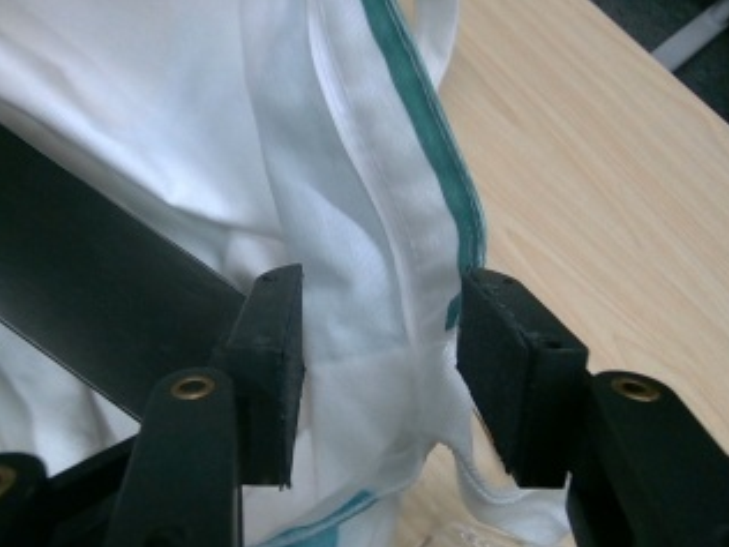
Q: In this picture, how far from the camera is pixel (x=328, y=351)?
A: Approximately 6.5in.
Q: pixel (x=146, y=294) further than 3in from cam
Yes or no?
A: Yes.
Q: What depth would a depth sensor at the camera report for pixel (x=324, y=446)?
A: Approximately 6.4in.
